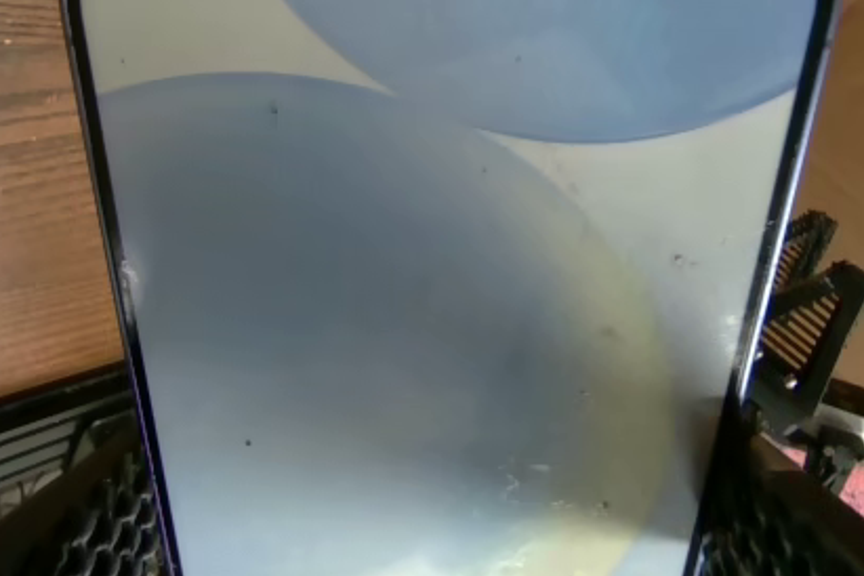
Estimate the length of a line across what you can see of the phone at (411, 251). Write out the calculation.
Real size ~ 7.3 cm
Opposite edges: (108, 251), (776, 251)
Size in the image = 776 - 108 = 668 px
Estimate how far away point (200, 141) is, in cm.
7.0
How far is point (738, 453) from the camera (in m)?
0.080
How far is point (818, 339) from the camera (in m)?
0.348
